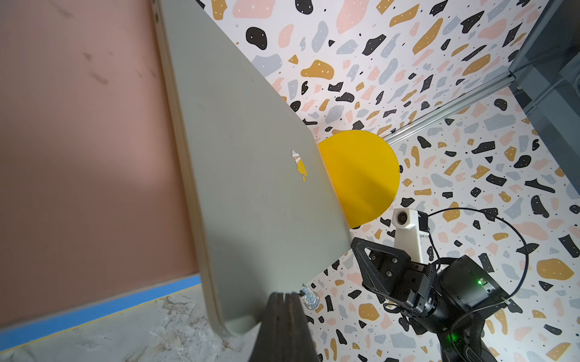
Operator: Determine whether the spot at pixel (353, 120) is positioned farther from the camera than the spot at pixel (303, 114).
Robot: Yes.
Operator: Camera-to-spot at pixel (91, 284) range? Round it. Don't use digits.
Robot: Five centimetres.
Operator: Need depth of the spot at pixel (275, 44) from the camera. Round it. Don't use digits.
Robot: Thirty-two centimetres.
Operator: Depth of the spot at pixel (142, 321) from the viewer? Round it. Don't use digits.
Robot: Forty centimetres.
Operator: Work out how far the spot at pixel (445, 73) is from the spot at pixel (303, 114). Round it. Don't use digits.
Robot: Thirty-eight centimetres.
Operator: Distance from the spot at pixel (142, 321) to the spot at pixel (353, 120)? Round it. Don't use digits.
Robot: Sixty-seven centimetres.
